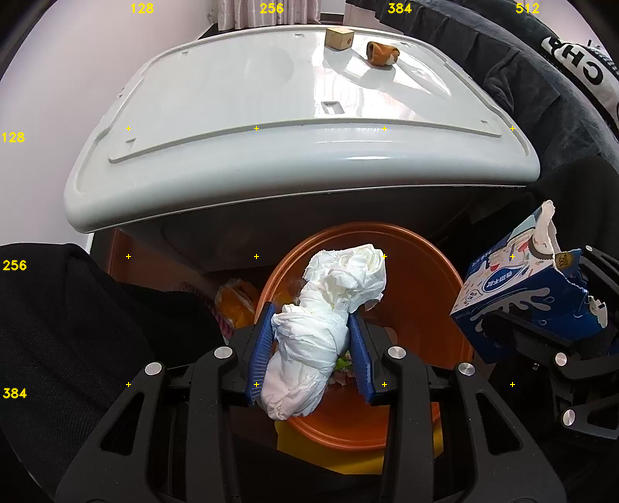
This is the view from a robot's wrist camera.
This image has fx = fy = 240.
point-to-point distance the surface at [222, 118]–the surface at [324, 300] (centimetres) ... 20.2
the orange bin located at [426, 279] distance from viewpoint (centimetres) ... 26.4
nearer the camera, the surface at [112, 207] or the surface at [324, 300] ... surface at [324, 300]
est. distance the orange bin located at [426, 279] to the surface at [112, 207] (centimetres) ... 34.3
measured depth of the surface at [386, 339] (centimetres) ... 8.5
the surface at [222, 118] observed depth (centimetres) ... 19.7
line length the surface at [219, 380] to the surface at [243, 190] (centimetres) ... 13.8
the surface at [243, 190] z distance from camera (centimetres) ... 16.9
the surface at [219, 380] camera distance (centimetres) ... 6.3
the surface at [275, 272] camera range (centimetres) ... 22.5
